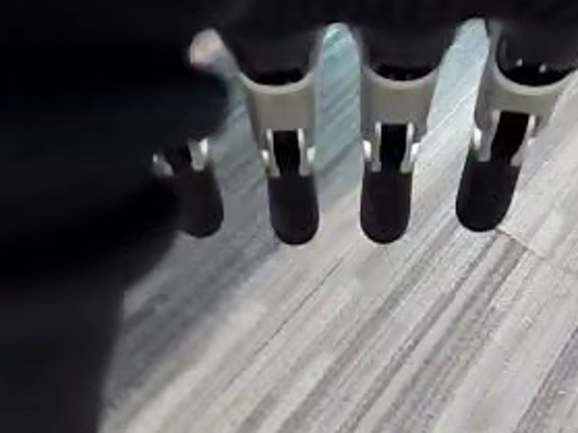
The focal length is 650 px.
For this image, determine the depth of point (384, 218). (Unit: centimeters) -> 17.9
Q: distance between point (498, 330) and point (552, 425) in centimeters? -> 11.2
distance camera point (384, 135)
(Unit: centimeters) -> 16.4
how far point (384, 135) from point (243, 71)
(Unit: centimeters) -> 3.8
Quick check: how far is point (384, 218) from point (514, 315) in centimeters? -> 52.1
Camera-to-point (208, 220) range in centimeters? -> 18.3
